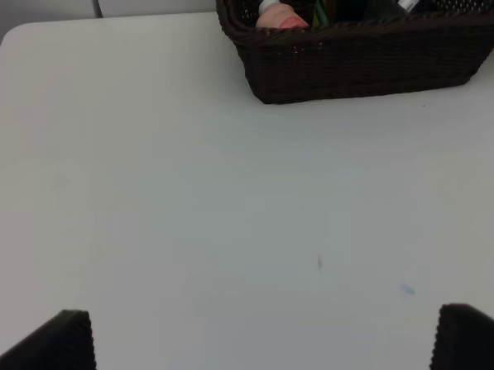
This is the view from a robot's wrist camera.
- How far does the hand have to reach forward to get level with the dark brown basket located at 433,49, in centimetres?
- 37.4 centimetres.
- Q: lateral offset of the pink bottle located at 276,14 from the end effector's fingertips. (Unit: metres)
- Right by 0.026 metres.
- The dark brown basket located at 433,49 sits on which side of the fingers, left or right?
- Right.
